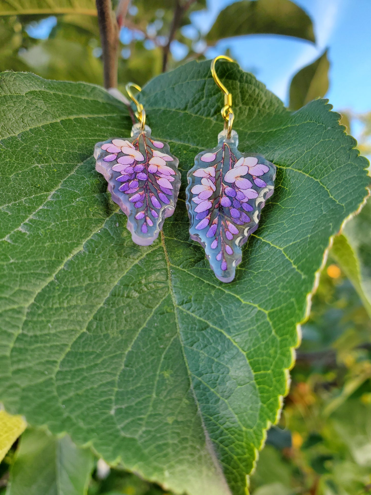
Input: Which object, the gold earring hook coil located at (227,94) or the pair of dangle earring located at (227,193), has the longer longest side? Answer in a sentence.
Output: That's the pair of dangle earring.
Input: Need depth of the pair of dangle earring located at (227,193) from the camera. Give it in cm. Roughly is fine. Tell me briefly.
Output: Estimated at 10 cm.
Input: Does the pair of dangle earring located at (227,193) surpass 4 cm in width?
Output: No
